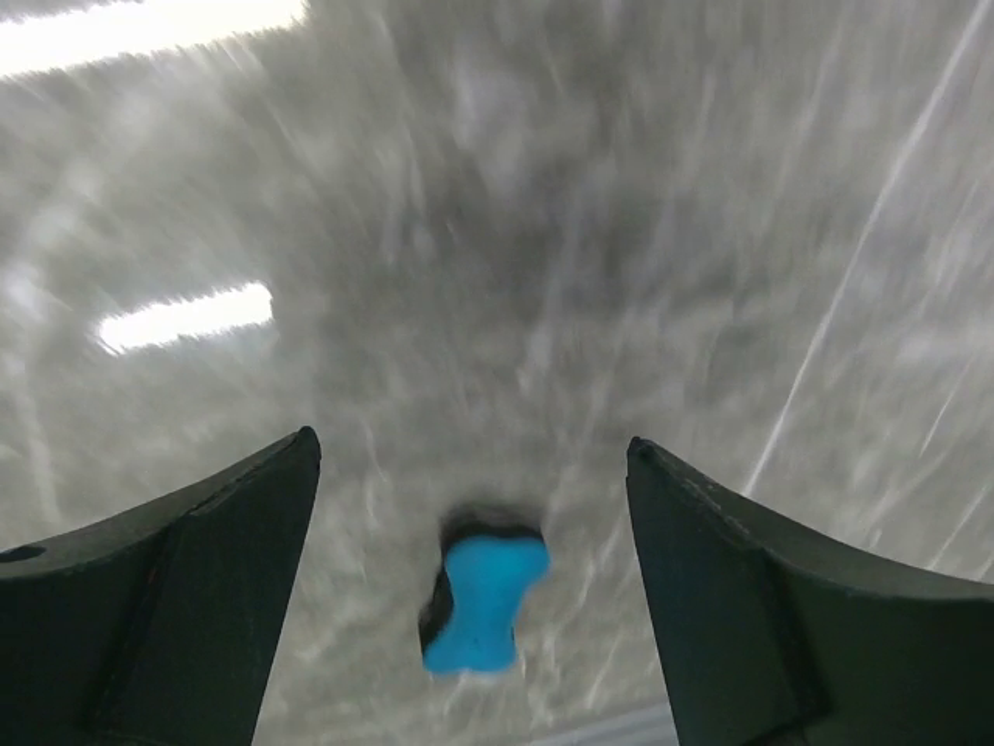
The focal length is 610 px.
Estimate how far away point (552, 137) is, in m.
0.174
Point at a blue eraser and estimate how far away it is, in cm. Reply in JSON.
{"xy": [485, 597], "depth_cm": 22.3}
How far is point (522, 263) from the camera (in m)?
0.190
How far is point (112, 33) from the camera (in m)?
0.145
